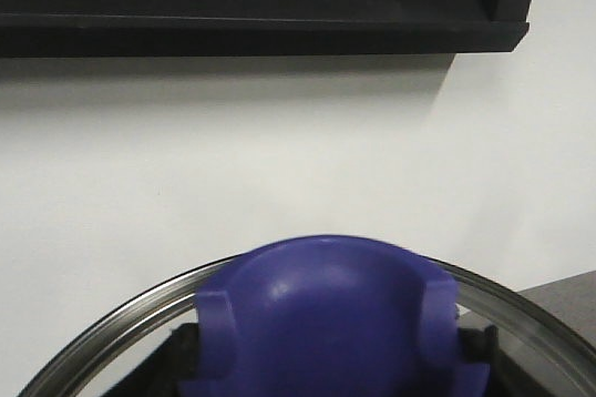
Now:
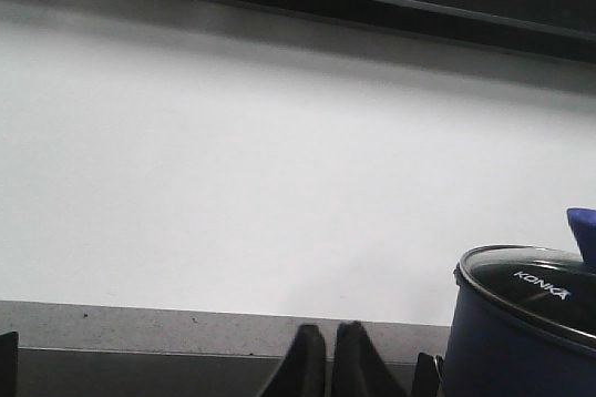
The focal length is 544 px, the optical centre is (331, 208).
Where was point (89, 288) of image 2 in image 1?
out of view
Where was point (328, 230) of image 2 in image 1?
[87, 307]
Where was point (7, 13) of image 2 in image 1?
out of view
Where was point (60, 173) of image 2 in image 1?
out of view
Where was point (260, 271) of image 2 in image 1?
[1, 380]
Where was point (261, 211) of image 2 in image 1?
out of view
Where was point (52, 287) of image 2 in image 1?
out of view
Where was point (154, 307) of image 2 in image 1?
out of view
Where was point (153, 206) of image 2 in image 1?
out of view
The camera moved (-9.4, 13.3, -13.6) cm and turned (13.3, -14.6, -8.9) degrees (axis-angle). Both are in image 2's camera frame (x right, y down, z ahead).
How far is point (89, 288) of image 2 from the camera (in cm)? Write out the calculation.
Match in image 1: out of view, so can't triangulate
Depth by eye ≈ 54.6 cm
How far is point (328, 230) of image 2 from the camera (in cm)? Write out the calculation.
Match in image 1: (87, 307)
Lens distortion: small
With the camera's turn undone = (87, 307) rotated by (-13.3, 14.6, 8.9) degrees = (208, 403)
Parallax in y = 403 - 230 = 173 px
Pixels from centre = 403 - 208 = 195 px
Depth = (focal length · move down - pixels from centre · move ahead) / parallax = (544 · 13.3 - 195 · (-13.6)) / 173 = (7235.2 - (-2652)) / 173 = 9887.2 / 173 = 57.2 cm
